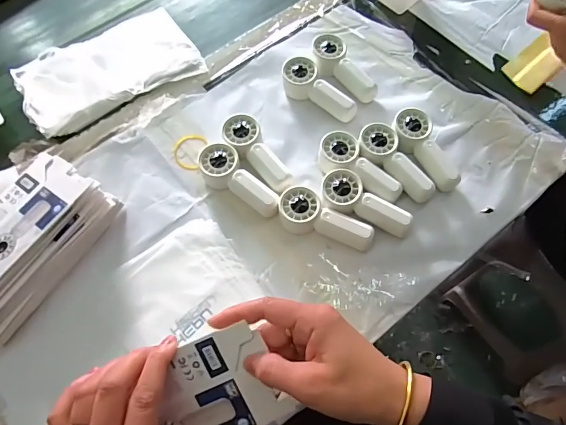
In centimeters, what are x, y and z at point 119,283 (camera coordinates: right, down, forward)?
(-17.9, 7.9, 48.2)

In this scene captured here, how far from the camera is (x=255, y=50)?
616 millimetres

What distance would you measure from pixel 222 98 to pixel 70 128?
0.202 meters

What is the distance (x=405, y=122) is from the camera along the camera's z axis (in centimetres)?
50.1

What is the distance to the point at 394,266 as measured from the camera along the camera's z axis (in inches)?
18.31

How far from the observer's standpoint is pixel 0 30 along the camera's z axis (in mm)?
738

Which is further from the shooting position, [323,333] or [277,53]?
[277,53]

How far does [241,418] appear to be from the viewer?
0.341 metres

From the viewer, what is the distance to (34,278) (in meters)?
0.448

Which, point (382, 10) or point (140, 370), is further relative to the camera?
point (382, 10)

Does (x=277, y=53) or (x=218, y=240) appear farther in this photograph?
(x=277, y=53)

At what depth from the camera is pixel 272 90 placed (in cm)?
57.7

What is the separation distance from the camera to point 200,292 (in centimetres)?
46.5

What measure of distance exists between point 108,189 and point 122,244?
0.260ft

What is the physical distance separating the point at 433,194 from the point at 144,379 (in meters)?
0.356

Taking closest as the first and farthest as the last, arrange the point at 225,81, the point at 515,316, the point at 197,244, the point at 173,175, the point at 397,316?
the point at 397,316 → the point at 197,244 → the point at 173,175 → the point at 225,81 → the point at 515,316

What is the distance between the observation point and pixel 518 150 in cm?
50.4

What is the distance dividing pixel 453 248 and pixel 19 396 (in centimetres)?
47.7

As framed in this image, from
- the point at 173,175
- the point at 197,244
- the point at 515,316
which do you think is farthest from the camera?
the point at 515,316

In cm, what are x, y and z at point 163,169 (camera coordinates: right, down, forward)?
(-14.8, -5.4, 54.1)

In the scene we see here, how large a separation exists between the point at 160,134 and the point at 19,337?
0.279m

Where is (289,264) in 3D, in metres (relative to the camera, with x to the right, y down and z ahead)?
(0.009, 0.059, 0.469)

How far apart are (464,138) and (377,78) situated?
146mm
